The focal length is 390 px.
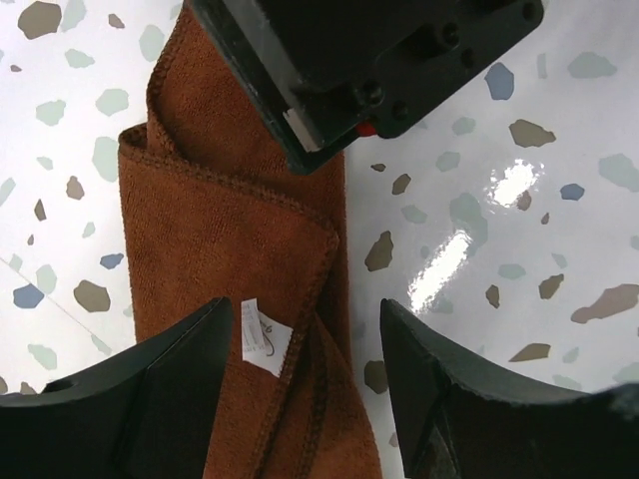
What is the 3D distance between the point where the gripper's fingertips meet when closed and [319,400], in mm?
41

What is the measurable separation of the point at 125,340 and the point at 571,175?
21.7cm

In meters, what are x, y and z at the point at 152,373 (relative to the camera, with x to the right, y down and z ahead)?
(-0.036, 0.027, 0.080)

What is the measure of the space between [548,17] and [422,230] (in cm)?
10.4

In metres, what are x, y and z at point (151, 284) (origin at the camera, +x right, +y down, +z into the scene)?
(-0.078, 0.019, 0.174)

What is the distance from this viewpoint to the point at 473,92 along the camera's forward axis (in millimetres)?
167

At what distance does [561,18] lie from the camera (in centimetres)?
16.3

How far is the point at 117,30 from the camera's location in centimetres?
17.5

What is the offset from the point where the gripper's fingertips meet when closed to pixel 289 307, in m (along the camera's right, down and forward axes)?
(-0.007, 0.002, 0.008)

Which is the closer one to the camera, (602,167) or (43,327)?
(602,167)

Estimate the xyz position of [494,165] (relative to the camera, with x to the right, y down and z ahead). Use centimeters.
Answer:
(7.4, -3.4, 16.9)

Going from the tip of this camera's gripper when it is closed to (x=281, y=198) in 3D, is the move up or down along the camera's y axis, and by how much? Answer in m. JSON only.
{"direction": "up", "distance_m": 0.043}

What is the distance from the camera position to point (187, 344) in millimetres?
100

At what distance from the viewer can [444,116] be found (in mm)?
169

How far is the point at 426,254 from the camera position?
17.4cm

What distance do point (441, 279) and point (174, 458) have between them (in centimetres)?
12.5

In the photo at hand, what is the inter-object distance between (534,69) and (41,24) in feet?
0.726

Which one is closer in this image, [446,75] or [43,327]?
[446,75]

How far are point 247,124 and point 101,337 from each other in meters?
0.124

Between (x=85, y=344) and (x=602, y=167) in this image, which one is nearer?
(x=602, y=167)

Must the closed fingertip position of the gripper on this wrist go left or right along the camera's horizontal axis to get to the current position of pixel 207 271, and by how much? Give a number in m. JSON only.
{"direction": "left", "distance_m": 0.042}

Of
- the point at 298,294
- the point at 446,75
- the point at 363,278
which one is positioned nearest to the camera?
the point at 446,75

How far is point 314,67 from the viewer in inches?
2.41

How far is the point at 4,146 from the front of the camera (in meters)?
0.182

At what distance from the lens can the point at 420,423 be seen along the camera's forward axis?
91 mm

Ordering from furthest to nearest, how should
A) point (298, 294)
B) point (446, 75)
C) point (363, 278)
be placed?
1. point (363, 278)
2. point (298, 294)
3. point (446, 75)
